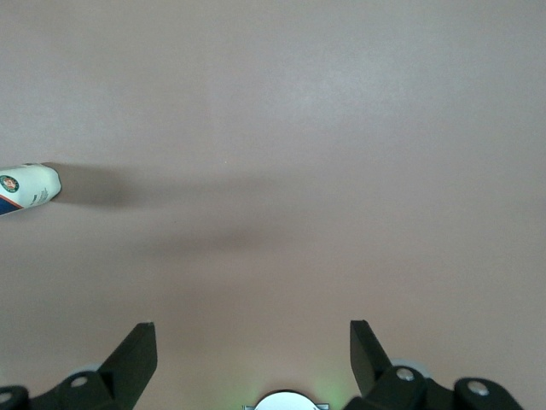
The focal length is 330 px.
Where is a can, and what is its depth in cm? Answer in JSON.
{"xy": [29, 185], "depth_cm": 52.8}
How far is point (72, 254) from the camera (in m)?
0.65
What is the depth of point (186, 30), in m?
0.54
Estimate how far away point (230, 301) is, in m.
0.66
